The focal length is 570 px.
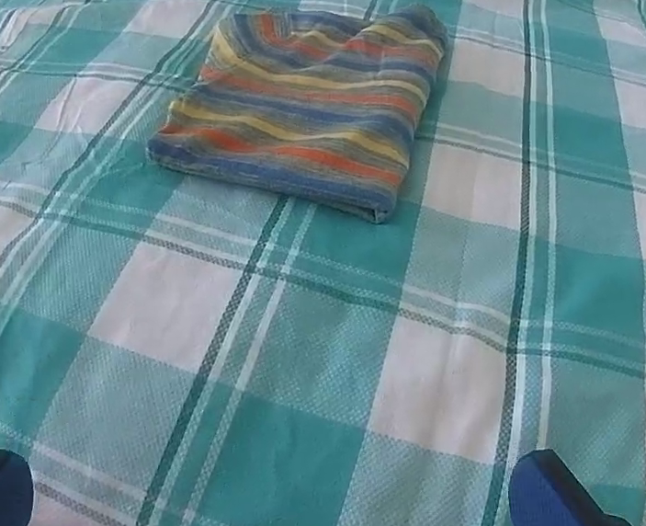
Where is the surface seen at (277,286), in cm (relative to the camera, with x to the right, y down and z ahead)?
(-2.8, 1.5, 35.3)

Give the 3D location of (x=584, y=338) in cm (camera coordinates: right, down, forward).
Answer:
(17.1, 4.7, 33.7)

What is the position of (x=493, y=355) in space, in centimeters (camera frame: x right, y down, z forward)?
(10.5, 5.5, 33.0)

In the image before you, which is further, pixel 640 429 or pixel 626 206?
pixel 626 206

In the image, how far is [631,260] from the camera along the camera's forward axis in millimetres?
378

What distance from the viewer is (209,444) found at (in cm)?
29.1

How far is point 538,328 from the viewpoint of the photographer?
1.123 feet

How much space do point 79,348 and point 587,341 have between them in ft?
1.05

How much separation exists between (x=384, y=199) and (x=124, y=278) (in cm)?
18.2

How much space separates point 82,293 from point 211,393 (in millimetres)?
115

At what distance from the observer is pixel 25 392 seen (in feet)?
0.99

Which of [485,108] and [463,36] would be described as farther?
[463,36]

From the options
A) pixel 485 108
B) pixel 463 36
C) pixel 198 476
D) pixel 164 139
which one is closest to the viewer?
pixel 198 476

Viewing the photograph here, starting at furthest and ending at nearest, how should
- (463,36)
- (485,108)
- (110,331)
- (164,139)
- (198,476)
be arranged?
(463,36)
(485,108)
(164,139)
(110,331)
(198,476)

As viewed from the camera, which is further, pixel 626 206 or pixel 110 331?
pixel 626 206

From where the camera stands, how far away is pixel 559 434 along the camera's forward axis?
29.6 centimetres

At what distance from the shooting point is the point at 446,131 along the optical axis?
456 millimetres

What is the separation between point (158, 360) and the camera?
31.8 centimetres

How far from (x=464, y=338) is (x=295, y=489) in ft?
0.45

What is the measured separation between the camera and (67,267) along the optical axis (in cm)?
35.7

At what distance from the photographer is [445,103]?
1.568 feet

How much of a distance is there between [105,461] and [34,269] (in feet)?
0.50

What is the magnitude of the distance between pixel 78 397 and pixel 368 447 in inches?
6.66
